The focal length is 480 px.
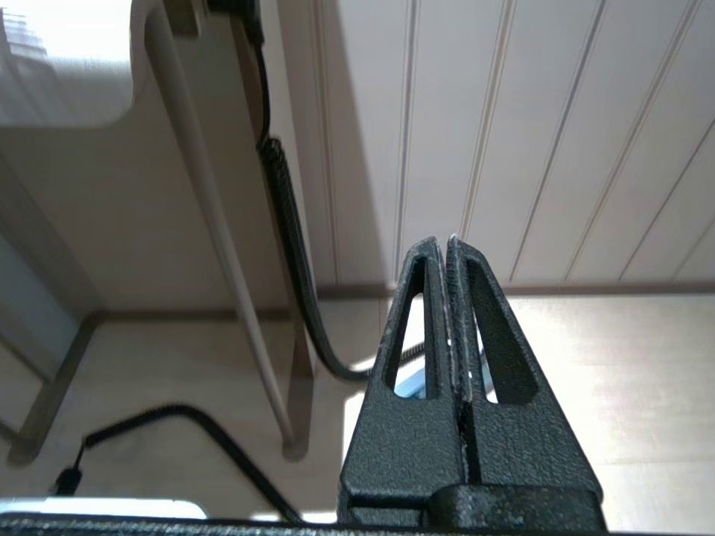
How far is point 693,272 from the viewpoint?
38.48 inches

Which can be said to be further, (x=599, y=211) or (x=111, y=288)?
(x=111, y=288)

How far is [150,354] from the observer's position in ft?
3.328

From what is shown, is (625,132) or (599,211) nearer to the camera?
(625,132)

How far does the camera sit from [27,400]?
3.166ft

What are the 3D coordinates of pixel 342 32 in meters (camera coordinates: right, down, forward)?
(-0.017, -0.297, 0.608)

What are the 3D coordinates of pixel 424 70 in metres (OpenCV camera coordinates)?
(0.092, -0.269, 0.646)

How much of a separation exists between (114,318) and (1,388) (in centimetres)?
22.5

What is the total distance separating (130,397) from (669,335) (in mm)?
1097

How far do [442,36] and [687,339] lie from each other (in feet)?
2.696

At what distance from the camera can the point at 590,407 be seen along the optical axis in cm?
88.7

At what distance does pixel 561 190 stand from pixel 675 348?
0.458 m

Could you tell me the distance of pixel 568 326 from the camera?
0.995 meters

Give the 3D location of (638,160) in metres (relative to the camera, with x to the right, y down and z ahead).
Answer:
(0.462, -0.177, 0.746)

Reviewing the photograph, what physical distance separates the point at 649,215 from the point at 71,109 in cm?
89.7

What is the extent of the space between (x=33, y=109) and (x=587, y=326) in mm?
997

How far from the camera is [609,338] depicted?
0.971 m

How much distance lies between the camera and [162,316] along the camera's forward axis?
1.079 m

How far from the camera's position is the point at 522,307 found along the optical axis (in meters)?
1.034

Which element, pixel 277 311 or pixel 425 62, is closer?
pixel 425 62

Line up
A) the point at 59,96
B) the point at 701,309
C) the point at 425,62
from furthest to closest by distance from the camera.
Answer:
the point at 701,309 > the point at 425,62 > the point at 59,96

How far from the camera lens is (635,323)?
98.6cm

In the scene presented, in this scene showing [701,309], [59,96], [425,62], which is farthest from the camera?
[701,309]
